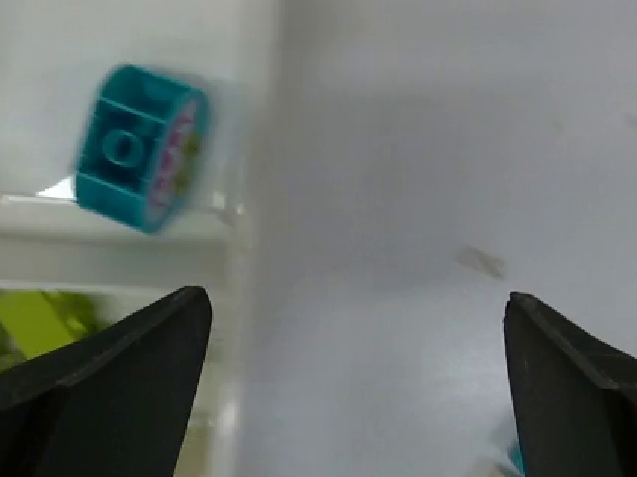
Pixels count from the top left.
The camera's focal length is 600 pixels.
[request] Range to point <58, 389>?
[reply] 8.7 cm
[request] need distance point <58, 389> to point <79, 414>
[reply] 0.6 cm
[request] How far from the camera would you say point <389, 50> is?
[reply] 28.6 cm
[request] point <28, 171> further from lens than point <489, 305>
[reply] no
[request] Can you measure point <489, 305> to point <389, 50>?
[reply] 14.5 cm
